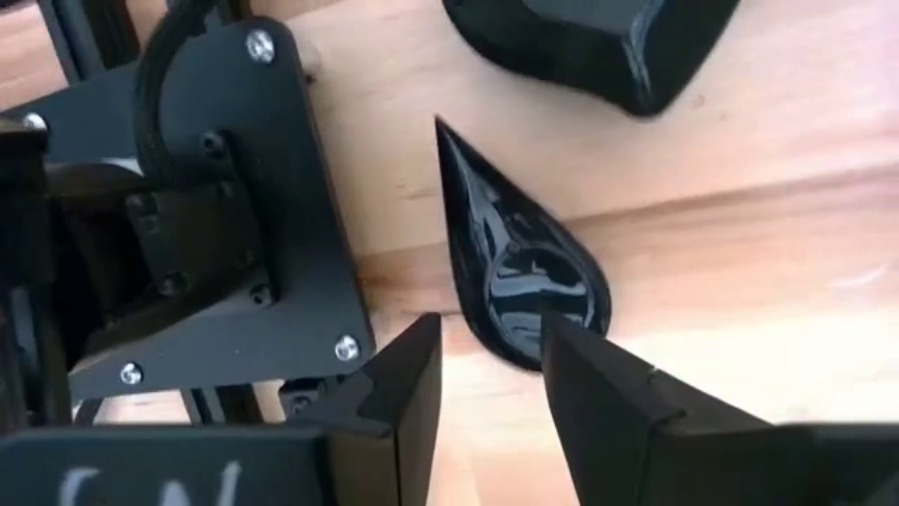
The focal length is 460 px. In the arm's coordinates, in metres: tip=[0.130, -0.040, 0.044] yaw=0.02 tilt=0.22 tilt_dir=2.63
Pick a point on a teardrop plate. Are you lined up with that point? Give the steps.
Teardrop plate: at (523, 260)
Where the gripper would land: (510, 279)
Offset right in the picture ≈ 0.004 m
Offset up in the picture ≈ 0.007 m
Picture right, in the arm's axes = (cos(yaw), sin(yaw)) = (cos(0.02), sin(0.02)) = (1.000, 0.020)
Picture up, in the arm's axes = (-sin(yaw), cos(yaw)) = (-0.020, 1.000)
Move = offset right · picture right + offset up · picture up = 0.004 · (1.000, 0.020) + 0.007 · (-0.020, 1.000) = (0.004, 0.007) m
Target = tip + move = (0.130, -0.040) + (0.004, 0.007) = (0.134, -0.033) m
Length of the move = √(0.004² + 0.007²) = 0.008 m
Lined up (within 0.02 m)? 0.008 < 0.02, so yes
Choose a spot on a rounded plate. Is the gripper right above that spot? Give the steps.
Rounded plate: at (597, 45)
Where the gripper would land: (510, 279)
Offset right in the picture ≈ 0.022 m
Offset up in the picture ≈ 0.072 m
Picture right, in the arm's axes = (cos(yaw), sin(yaw)) = (cos(0.02), sin(0.02)) = (1.000, 0.020)
Picture up, in the arm's axes = (-sin(yaw), cos(yaw)) = (-0.020, 1.000)
Move = offset right · picture right + offset up · picture up = 0.022 · (1.000, 0.020) + 0.072 · (-0.020, 1.000) = (0.021, 0.072) m
Target = tip + move = (0.130, -0.040) + (0.021, 0.072) = (0.151, 0.032) m
Length of the move = √(0.021² + 0.072²) = 0.075 m
Lined up (within 0.02 m)? 0.075 ≥ 0.02, so no
